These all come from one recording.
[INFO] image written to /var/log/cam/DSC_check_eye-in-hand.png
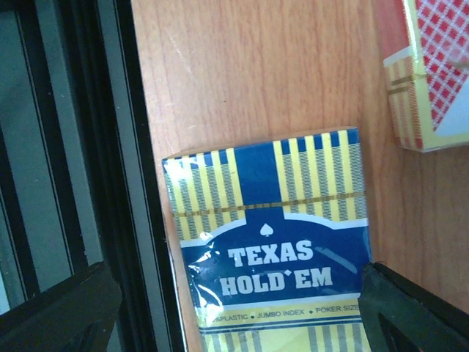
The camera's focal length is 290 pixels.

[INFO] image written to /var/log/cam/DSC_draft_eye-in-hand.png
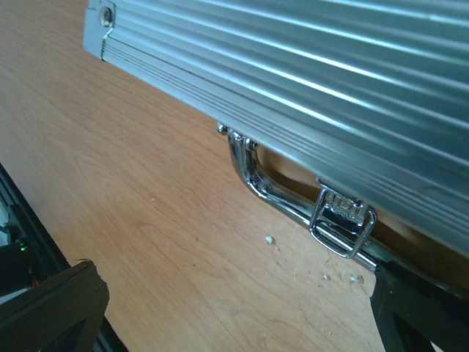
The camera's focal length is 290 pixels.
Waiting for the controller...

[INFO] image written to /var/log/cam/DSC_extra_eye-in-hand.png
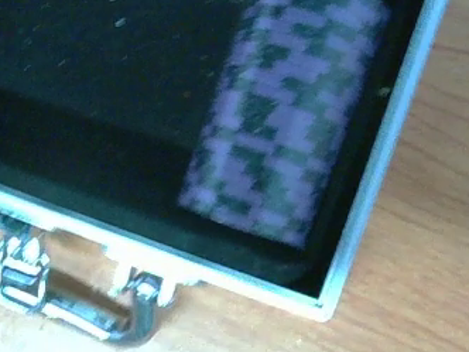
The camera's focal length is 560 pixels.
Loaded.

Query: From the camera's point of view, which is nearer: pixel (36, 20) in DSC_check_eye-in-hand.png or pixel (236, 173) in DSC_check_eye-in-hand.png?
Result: Pixel (236, 173) in DSC_check_eye-in-hand.png.
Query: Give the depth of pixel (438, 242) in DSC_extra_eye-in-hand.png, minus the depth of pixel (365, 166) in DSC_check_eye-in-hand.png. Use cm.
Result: 7.2 centimetres.
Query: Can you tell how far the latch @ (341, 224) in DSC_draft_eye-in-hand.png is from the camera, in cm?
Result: 10.4 centimetres.
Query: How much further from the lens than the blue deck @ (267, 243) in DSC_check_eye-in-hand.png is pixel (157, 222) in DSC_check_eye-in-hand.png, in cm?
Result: 3.7 centimetres.
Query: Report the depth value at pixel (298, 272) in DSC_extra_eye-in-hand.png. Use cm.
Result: 15.5 centimetres.
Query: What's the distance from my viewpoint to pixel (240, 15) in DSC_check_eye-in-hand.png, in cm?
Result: 10.5 centimetres.
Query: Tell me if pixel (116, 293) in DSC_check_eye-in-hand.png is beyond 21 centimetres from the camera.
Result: No.
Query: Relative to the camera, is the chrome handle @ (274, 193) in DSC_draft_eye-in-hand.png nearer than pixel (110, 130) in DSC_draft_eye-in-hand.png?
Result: Yes.
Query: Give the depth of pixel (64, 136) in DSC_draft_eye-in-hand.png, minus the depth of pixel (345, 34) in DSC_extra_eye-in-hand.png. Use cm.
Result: 13.1 centimetres.
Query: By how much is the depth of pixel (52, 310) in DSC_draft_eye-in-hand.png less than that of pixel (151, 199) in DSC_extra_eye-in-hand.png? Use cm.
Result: 10.3 centimetres.
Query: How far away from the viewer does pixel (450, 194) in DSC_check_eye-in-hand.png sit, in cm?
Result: 10.7 centimetres.
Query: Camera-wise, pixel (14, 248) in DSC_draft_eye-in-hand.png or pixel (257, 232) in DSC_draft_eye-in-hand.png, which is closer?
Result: Pixel (257, 232) in DSC_draft_eye-in-hand.png.
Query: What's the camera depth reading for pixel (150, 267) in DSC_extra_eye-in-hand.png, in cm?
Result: 16.6 centimetres.
